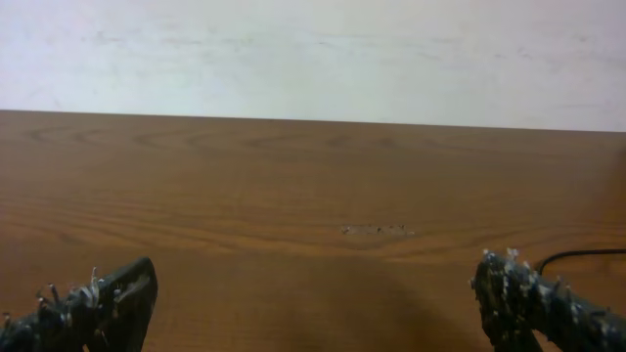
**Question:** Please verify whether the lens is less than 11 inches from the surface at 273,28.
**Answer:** no

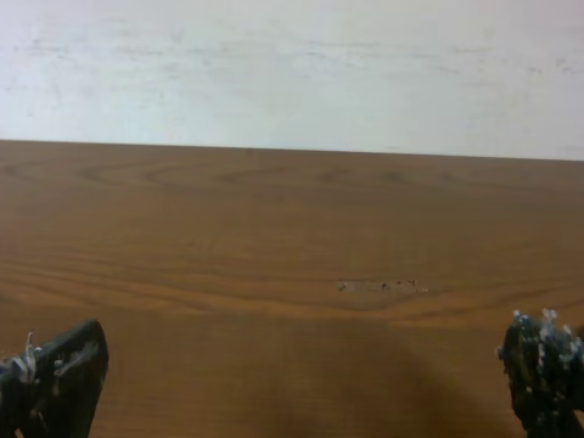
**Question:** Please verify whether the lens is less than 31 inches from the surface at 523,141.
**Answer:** yes

